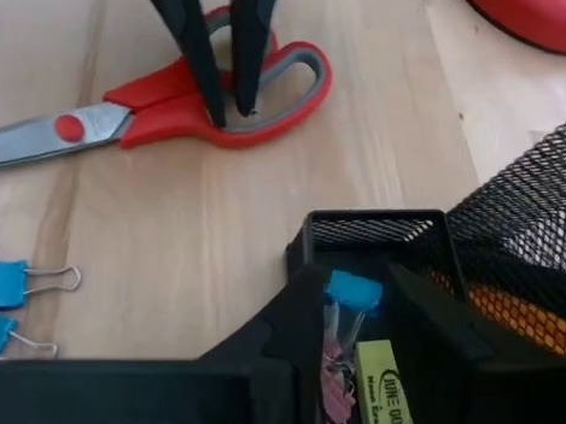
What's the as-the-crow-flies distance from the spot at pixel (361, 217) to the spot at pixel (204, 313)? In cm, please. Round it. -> Approx. 7 cm
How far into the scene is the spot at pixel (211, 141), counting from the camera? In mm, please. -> Approx. 171 mm
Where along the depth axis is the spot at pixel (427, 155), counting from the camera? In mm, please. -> Approx. 196 mm
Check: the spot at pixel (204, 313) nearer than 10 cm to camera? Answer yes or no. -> No
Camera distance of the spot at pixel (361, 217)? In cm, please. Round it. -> Approx. 14 cm
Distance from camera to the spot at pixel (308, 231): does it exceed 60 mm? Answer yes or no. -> Yes
